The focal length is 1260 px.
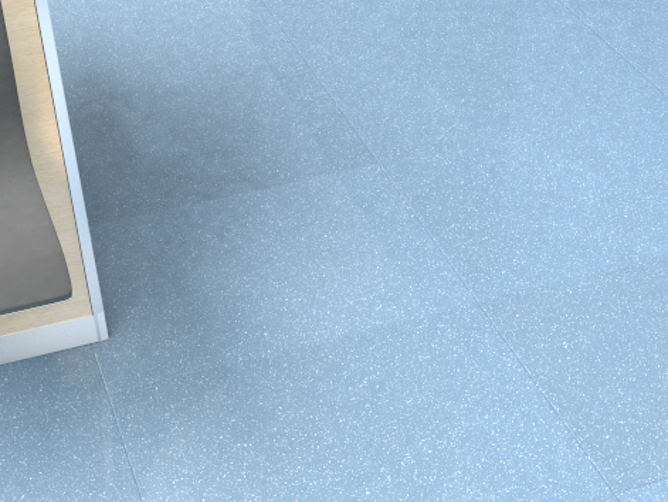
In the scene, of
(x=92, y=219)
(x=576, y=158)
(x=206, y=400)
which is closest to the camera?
(x=206, y=400)

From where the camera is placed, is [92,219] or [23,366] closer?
[23,366]

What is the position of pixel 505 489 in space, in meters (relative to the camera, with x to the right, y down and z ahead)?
(0.28, 0.39, 2.13)

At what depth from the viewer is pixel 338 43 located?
324cm

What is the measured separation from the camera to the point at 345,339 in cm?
239

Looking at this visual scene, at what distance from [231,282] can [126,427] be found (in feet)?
1.39

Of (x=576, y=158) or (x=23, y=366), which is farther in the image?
(x=576, y=158)

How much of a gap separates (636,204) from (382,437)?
2.84 ft

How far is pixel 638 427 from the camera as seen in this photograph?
2.24 metres

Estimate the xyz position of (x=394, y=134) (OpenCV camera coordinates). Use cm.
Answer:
(14, -27, 292)

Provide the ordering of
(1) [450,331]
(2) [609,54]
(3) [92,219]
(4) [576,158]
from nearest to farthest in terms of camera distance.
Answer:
(1) [450,331], (3) [92,219], (4) [576,158], (2) [609,54]

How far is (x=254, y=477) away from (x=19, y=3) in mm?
909

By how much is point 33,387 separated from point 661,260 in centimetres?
126

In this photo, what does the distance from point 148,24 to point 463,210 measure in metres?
1.10

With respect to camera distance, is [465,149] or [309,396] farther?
[465,149]

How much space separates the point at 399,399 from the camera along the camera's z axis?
2279 mm

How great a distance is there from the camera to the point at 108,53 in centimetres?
319

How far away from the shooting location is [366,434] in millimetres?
2213

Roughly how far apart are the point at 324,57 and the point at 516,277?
0.92 m

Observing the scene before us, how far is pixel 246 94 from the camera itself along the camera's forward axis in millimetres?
3047

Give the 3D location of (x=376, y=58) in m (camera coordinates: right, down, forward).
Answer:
(0.11, -0.48, 3.18)

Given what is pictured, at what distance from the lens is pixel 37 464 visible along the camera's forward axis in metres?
2.14

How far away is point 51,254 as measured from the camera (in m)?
1.93
